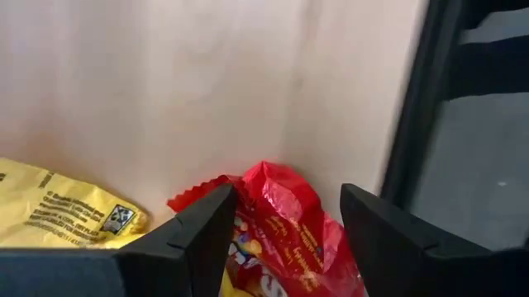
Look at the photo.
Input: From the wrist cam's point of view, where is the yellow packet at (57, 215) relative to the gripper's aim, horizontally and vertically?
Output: left by 89 mm; down by 2 mm
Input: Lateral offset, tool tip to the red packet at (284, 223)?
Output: left by 3 mm
